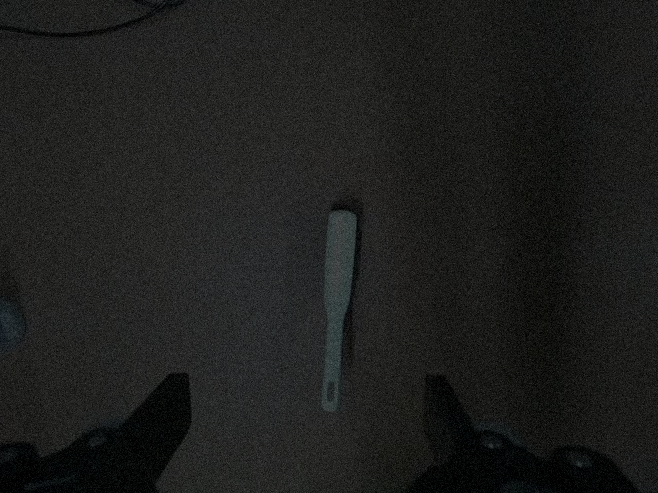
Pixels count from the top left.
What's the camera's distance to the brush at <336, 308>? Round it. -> about 56cm
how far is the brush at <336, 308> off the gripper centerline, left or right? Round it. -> 1cm to the right
